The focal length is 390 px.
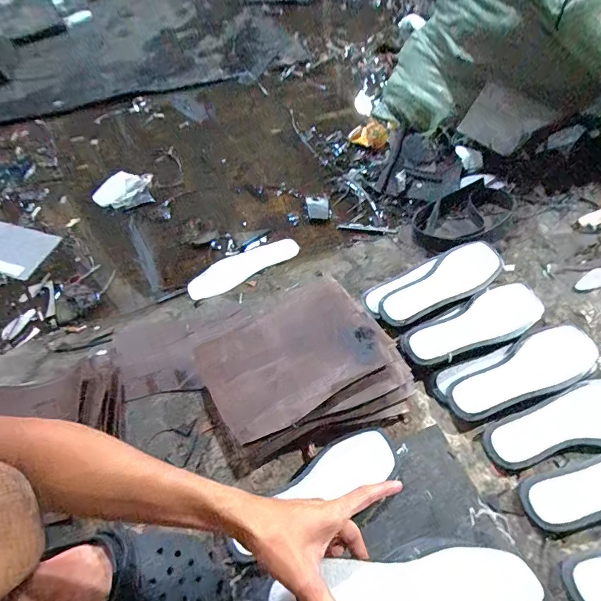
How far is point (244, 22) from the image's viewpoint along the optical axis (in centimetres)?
145.0

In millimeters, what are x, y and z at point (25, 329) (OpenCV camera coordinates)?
(-553, 57, 791)

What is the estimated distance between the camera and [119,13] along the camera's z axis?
162.6 cm

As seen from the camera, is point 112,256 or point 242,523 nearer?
point 242,523

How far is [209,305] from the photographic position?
0.758 m

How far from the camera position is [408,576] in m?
0.380

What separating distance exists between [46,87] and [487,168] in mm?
1657

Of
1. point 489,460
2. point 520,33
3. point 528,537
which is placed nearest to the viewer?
point 528,537

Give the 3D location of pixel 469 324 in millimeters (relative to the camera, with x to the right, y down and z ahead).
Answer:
(269, 38, 628)

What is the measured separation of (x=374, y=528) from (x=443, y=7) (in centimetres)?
100.8

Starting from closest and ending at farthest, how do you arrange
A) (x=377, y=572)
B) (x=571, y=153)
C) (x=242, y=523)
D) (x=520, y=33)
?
(x=242, y=523)
(x=377, y=572)
(x=520, y=33)
(x=571, y=153)

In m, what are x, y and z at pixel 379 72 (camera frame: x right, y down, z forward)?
(0.248, -0.718, 1.241)

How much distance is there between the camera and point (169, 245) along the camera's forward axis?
36.27 inches

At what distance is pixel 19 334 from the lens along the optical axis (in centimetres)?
78.9

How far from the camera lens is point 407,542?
0.483 metres

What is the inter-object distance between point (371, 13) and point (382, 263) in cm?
126.0

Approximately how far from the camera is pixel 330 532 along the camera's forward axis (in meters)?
0.357

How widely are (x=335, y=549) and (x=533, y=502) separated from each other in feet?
0.932

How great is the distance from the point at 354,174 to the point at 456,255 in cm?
39.0

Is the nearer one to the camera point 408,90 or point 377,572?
point 377,572

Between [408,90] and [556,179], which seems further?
[408,90]

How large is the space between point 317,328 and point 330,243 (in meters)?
0.313

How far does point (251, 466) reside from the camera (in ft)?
1.861
